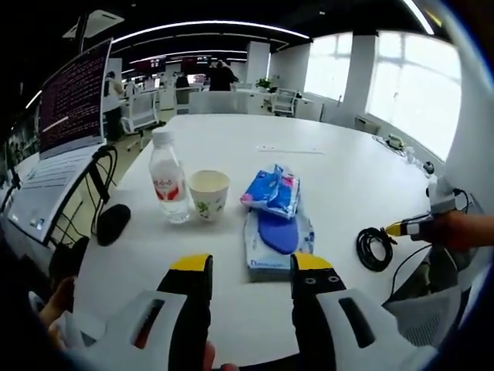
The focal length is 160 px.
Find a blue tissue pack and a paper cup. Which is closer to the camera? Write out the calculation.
Blue tissue pack: at (273, 191), depth ≈ 32.3 cm
Paper cup: at (208, 185), depth ≈ 28.0 cm
Compare the depths: 28.0 < 32.3
Closer to the camera: paper cup
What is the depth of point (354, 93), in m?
2.40
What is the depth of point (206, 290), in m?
0.07
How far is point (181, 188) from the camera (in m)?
0.25
